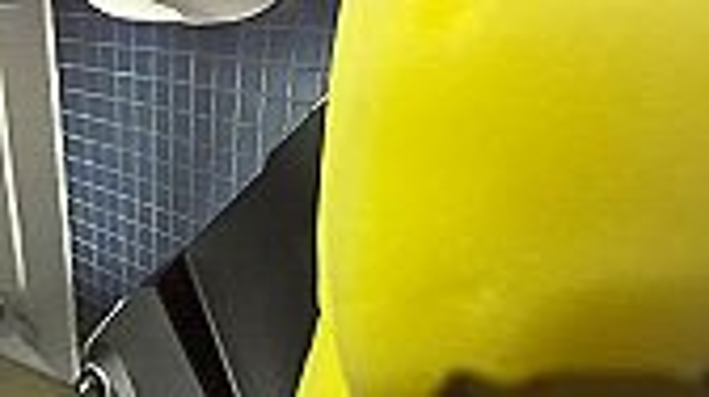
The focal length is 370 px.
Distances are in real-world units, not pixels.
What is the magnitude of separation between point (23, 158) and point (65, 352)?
1.809 feet

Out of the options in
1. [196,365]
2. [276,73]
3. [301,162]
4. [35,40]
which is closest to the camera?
[301,162]

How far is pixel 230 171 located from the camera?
0.657 meters

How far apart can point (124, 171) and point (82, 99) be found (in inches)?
7.45

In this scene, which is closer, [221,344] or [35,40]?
[221,344]

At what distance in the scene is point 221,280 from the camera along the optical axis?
388mm

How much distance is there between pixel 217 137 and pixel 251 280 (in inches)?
14.87

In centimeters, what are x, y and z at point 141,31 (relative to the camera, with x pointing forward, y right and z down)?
(68.3, -37.8, -31.7)

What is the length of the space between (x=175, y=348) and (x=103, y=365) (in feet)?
0.418

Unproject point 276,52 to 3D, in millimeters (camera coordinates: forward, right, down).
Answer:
(565, -104, -229)

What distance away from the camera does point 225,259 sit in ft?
1.248

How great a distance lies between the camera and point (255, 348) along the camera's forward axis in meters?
0.364

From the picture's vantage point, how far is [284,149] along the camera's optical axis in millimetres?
285

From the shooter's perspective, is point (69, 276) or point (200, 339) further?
point (69, 276)

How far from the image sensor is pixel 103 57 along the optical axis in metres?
0.746

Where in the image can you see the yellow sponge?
(516, 200)

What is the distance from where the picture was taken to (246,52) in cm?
58.8

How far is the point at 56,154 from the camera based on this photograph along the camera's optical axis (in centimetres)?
88.6
